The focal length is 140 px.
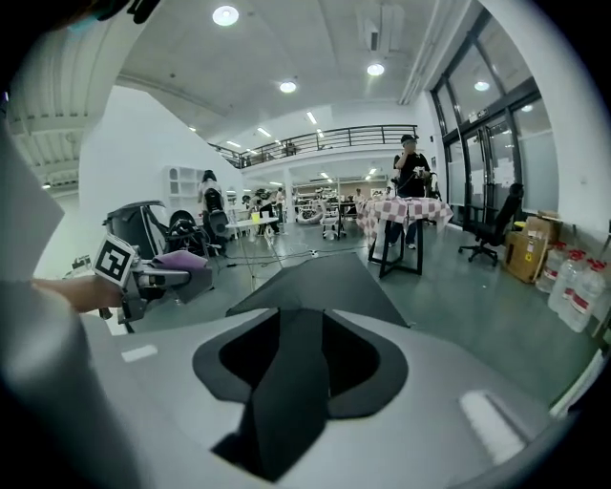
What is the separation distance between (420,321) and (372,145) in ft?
17.840

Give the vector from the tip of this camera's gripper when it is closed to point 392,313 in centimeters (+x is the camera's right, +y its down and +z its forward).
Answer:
(18.3, 9.4, 13.4)

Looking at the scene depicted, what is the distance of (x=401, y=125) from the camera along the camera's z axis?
3820 mm

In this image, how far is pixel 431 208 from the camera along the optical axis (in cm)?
98.0

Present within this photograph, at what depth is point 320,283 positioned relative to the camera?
1.276 ft

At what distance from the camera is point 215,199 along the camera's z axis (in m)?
2.245

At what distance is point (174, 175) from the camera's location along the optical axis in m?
2.231

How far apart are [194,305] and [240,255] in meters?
1.429

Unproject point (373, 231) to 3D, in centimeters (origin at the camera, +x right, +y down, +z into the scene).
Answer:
(60.3, -6.5, 116.6)

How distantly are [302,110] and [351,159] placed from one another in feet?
10.671

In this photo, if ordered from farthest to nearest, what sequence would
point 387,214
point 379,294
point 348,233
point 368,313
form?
point 348,233 → point 387,214 → point 379,294 → point 368,313

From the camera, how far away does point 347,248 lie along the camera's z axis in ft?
7.632

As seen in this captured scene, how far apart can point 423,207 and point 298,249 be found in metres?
1.902

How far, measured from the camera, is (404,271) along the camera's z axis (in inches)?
54.19

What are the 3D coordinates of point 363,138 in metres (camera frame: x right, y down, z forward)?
(2.221, -3.749, 4.503)

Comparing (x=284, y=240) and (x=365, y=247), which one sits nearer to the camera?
(x=365, y=247)

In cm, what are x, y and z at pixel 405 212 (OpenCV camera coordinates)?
(83.5, -21.9, 103.5)

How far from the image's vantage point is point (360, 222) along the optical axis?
149.9 centimetres

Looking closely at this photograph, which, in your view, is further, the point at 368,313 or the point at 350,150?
the point at 350,150

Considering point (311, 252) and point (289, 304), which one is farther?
point (311, 252)

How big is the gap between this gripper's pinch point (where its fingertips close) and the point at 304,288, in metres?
0.280

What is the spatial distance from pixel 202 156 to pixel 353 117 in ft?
17.643

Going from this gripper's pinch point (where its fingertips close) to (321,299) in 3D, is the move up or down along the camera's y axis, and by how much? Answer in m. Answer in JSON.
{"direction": "down", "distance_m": 0.087}

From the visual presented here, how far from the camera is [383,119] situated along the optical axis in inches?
160.18

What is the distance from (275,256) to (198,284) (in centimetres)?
201.9

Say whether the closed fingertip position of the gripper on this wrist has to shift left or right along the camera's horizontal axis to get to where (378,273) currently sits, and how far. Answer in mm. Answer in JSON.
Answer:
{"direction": "right", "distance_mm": 822}

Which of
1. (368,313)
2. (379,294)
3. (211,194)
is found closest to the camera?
(368,313)
